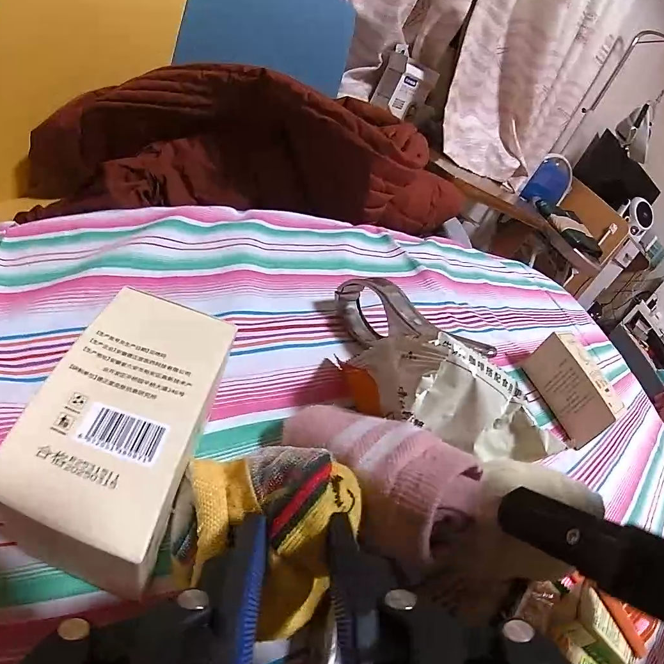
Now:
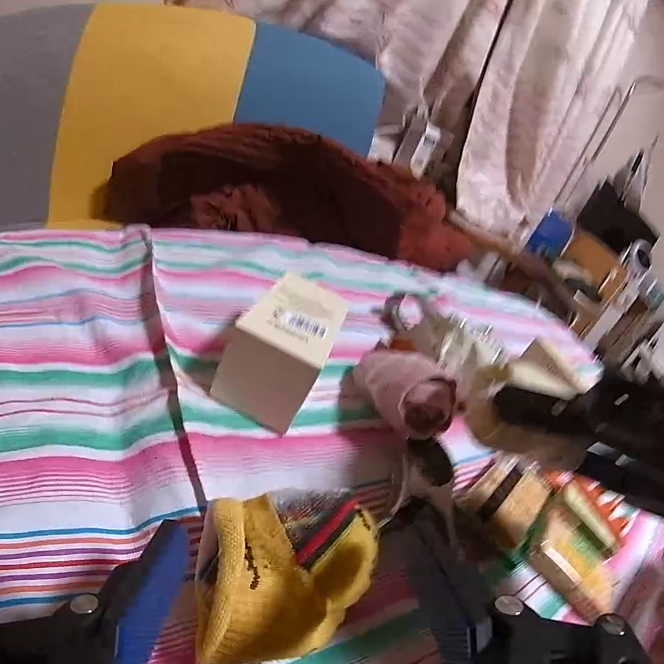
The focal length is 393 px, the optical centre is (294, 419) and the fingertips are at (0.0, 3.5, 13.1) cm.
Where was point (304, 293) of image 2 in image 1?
[142, 341]
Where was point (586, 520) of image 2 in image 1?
[606, 632]
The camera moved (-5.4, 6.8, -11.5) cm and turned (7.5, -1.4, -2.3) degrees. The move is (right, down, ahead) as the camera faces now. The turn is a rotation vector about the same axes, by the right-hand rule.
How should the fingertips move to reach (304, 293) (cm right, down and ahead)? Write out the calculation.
Match in image 1: (142, 341)
Lens distortion: small
Without the rotation = (142, 341) rotated by (-7.5, 1.4, 2.3) degrees = (158, 388)
Disparity in x = 158 - 304 = -146 px
Pixels from centre = 158 - 294 = -136 px
Depth = (focal length · move right - pixels from centre · move ahead) / disparity = (393 · (-5.4) - (-136) · (-11.5)) / (-146) = (-2122.2 - 1564) / (-146) = -3686.2 / (-146) = 25.2 cm
Right of the camera ≈ 0.7 cm
Down from the camera ≈ -8.4 cm
Offset = (right, down, depth) - fingertips = (0.7, -8.4, 25.2) - (0.0, 3.5, 13.1) = (0.7, -11.9, 12.1) cm
Would the fingertips close on that exact spot? no
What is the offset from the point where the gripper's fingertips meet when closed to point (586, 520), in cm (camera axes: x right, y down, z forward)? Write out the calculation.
Match in image 1: (606, 632)
Lens distortion: too large to triangulate
Depth ≈ 23.3 cm
Right of the camera ≈ 22.4 cm
Down from the camera ≈ 7.7 cm
Offset = (right, down, depth) - fingertips = (22.4, 7.7, 23.3) - (0.0, 3.5, 13.1) = (22.4, 4.2, 10.2) cm
Would the fingertips close on that exact spot? no
